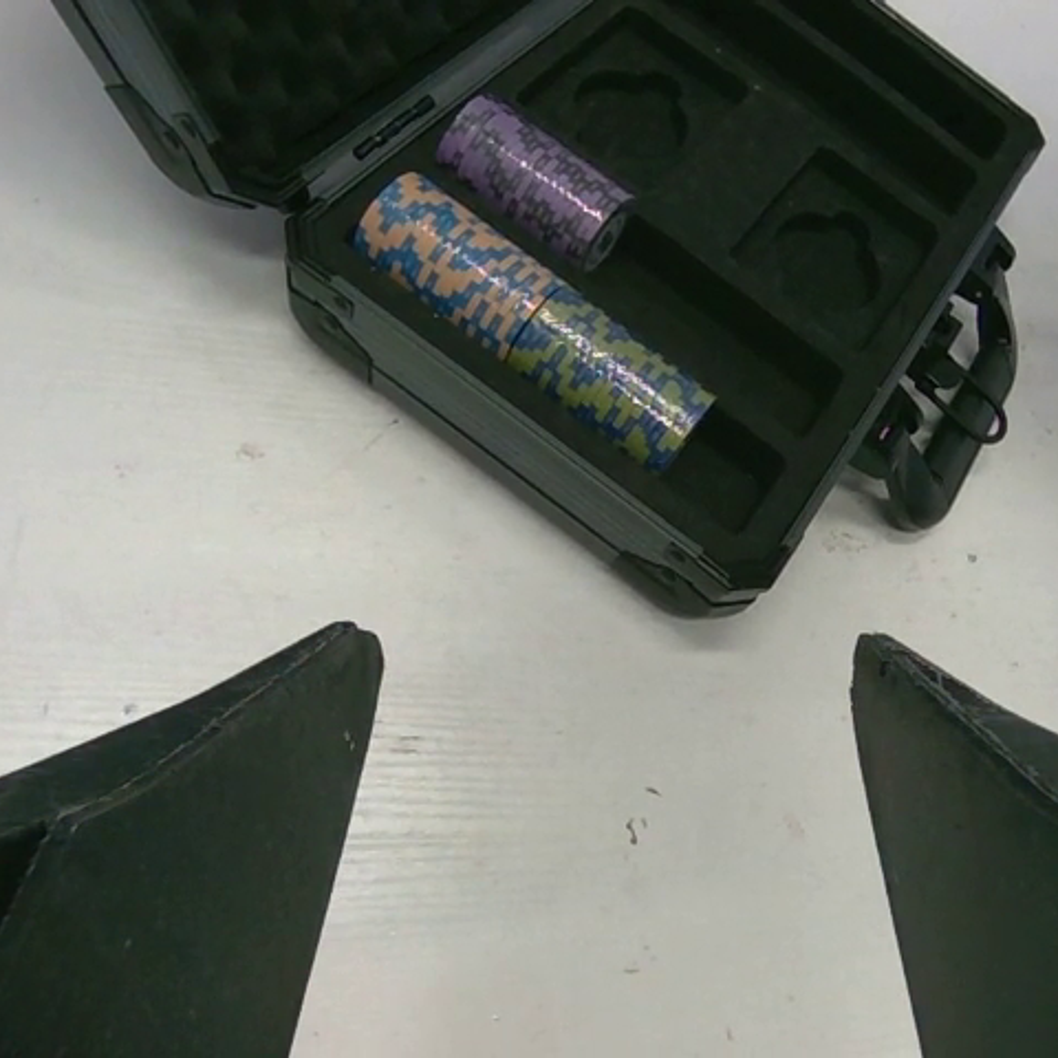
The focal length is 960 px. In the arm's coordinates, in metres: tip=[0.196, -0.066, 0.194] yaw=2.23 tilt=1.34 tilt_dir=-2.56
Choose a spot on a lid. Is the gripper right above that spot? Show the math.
Lid: at (287, 78)
Spot straight below the gripper: (444, 824)
Offset right in the picture: about -0.088 m
Offset up in the picture: about 0.233 m
Picture right, in the arm's axes = (cos(yaw), sin(yaw)) = (cos(2.23), sin(2.23)) = (-0.612, 0.790)
Picture up, in the arm's axes = (-sin(yaw), cos(yaw)) = (-0.790, -0.612)
Move = offset right * picture right + offset up * picture up = -0.088 * (-0.612, 0.790) + 0.233 * (-0.790, -0.612) = (-0.130, -0.212) m
New position = tip + move = (0.196, -0.066) + (-0.130, -0.212) = (0.066, -0.278) m
Distance to move = sqrt((-0.130)^2 + (-0.212)^2) = 0.249 m
Lined up (within 0.02 m)? 0.249 >= 0.02, so no
